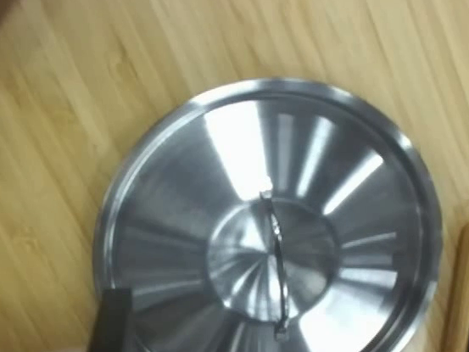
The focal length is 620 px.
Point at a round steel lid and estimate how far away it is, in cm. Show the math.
Location: (190, 250)
Endpoints: (117, 175), (420, 320)
Span in pixels = sqrt((420 - 117)^2 + (320 - 175)^2) = 336 px
Physical span: about 12.0 cm
Depth = focal length * physical span / span in pixels = 620 * 12.0 / 336 = 22.1 cm
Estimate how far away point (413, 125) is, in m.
0.215
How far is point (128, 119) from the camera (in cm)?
20.8
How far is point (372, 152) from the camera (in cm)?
21.1
